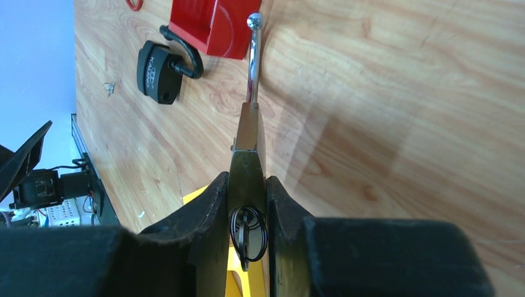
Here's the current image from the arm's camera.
- Which direction, right or left, takes the gripper farther from the red lock box located at x=213, y=25?
- right
- What is the depth of the brass padlock relative to the red lock box located at x=213, y=25, as seen from the camera: closer or farther?
- closer
- For the brass padlock to reach the silver shackle, which depth direction relative to the camera is needed: farther or closer?
- farther
